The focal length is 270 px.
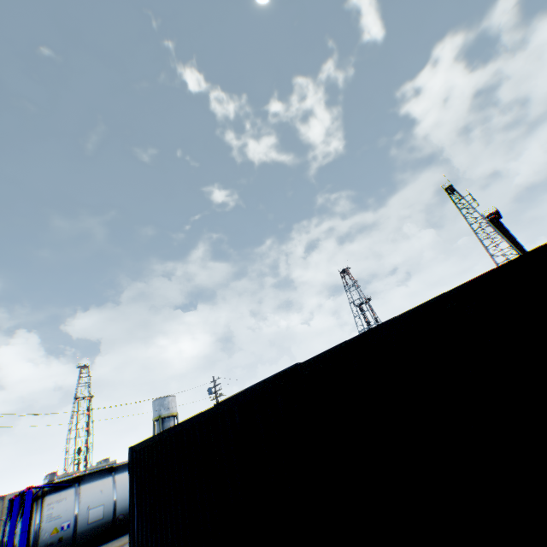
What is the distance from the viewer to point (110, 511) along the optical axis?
12781 millimetres

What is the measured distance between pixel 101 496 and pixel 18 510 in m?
3.91

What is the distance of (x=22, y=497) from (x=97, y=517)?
13.0 feet

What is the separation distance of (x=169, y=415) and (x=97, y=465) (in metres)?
46.3

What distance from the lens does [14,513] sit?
14117 millimetres

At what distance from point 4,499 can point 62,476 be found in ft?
214

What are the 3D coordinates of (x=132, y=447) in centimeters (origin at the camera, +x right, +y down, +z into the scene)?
(-423, 523, 823)

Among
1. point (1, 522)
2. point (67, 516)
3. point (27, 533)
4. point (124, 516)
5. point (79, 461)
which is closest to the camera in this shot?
point (27, 533)

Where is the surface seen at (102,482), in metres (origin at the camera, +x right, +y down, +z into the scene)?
(-8.25, 10.11, 13.23)

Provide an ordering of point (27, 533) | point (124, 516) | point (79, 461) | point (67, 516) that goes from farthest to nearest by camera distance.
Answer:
1. point (79, 461)
2. point (124, 516)
3. point (67, 516)
4. point (27, 533)

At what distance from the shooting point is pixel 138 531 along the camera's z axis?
7.21 meters

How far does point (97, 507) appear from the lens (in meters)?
12.6

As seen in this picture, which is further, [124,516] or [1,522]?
[1,522]

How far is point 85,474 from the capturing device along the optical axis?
13414mm

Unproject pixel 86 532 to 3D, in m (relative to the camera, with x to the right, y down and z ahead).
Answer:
(-8.23, 11.43, 12.05)

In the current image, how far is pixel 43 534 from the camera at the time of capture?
11172mm

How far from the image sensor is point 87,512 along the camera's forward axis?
12.3 metres

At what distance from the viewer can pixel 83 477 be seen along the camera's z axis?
13.2 m

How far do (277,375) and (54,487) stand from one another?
15036 mm

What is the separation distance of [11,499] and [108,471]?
25.7ft

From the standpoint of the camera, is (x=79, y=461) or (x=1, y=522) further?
(x=79, y=461)

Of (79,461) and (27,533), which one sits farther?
(79,461)

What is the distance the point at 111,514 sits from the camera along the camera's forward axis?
12.8 metres
